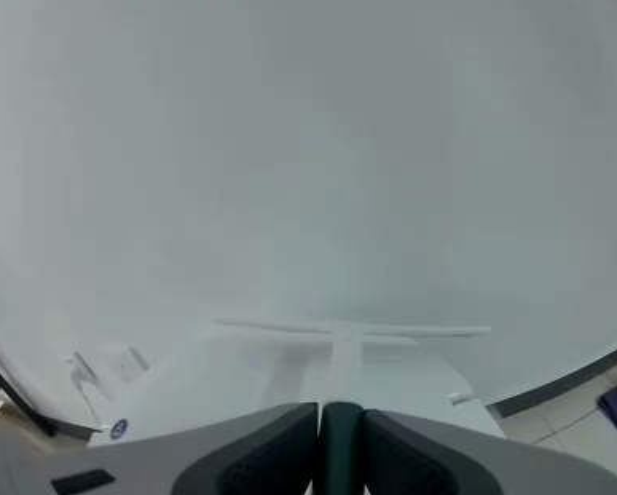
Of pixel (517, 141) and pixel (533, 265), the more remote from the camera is pixel (533, 265).
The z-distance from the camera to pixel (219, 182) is 12.1 inches.
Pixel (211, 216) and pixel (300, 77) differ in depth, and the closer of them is pixel (300, 77).
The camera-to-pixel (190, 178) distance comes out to 12.1 inches.
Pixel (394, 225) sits 12.3 inches from the camera.
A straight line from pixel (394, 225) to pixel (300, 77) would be 8.5 inches long.
